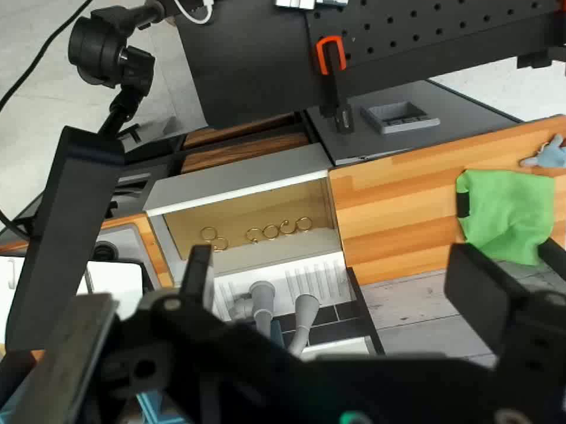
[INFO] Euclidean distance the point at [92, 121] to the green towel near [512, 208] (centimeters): 116
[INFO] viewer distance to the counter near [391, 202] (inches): 32
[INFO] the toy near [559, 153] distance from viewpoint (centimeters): 75
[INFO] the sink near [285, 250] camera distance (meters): 0.88
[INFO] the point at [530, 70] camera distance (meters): 1.35
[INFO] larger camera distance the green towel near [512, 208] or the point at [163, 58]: point at [163, 58]
